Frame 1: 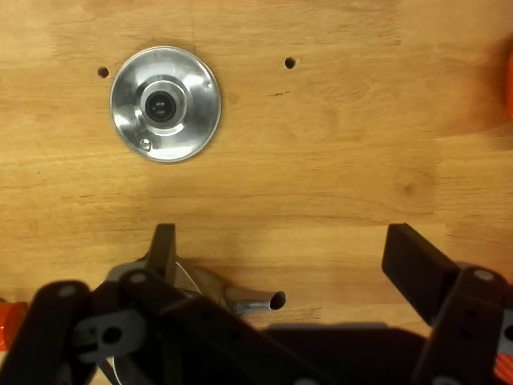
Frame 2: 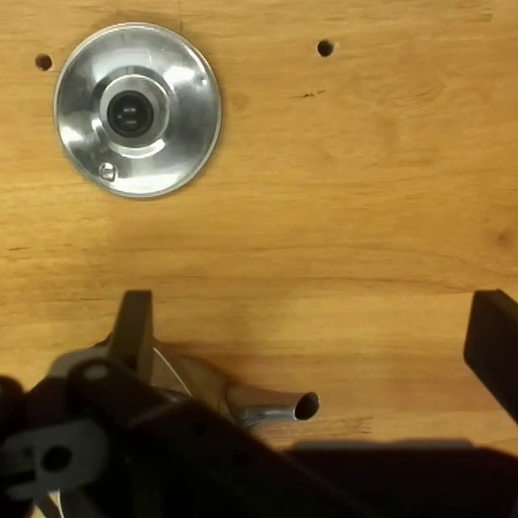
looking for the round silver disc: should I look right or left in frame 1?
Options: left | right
left

